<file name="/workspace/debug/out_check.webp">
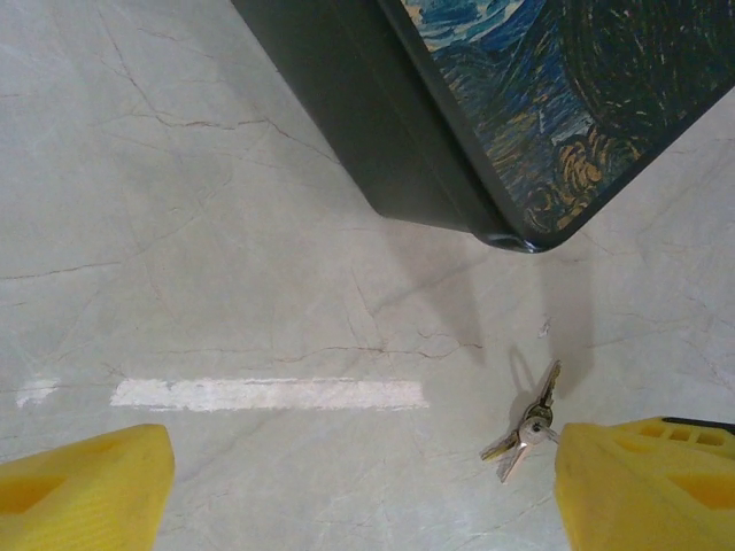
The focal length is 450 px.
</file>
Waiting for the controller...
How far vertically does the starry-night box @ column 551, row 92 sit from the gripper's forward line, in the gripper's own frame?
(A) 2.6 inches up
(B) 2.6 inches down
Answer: (A)
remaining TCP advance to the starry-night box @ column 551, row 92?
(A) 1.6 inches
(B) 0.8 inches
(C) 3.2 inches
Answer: (A)
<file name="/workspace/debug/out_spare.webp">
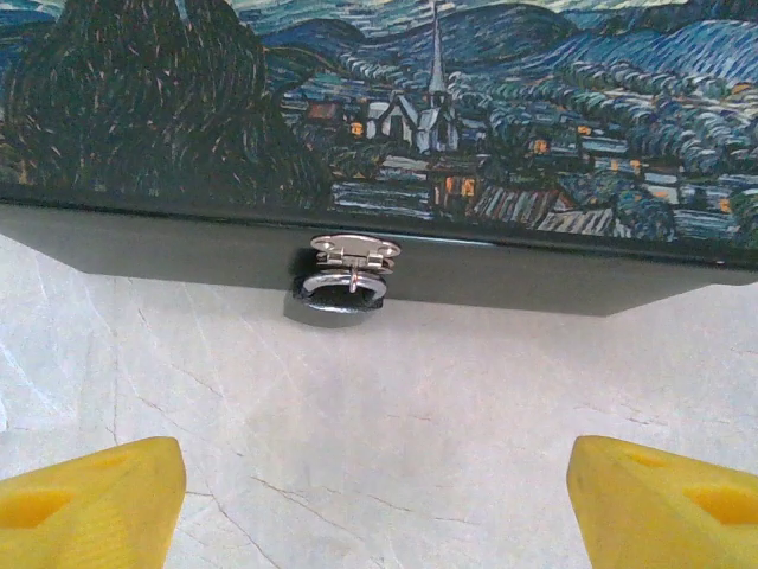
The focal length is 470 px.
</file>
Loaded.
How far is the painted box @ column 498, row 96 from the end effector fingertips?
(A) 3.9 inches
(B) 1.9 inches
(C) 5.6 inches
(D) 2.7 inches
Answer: (A)
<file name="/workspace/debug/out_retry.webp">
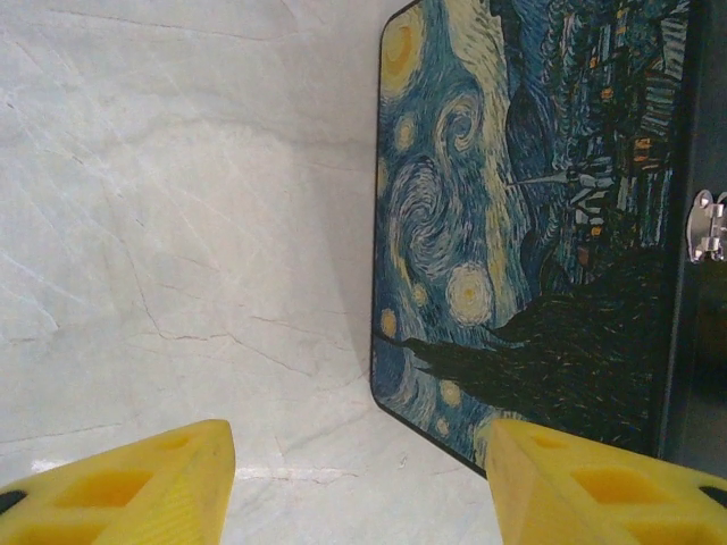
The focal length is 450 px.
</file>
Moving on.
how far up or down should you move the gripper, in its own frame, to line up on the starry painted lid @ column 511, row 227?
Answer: 0.3 inches up.
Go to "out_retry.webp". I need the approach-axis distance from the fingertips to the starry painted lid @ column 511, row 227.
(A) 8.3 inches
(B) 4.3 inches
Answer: (B)
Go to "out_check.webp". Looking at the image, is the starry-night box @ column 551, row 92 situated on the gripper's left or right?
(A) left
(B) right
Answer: (B)
